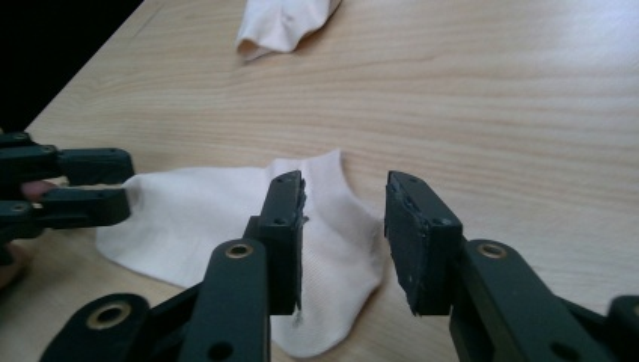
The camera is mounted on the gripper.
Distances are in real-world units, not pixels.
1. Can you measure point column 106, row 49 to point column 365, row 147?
The distance is about 44.4 cm.
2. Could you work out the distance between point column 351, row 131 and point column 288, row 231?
My estimate is 11.9 cm.
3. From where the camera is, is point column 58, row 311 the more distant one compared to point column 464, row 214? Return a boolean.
True
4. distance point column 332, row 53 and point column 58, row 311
roughly 24.0 cm
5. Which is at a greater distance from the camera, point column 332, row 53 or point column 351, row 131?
Looks like point column 332, row 53.
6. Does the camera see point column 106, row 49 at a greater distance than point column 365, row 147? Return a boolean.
True
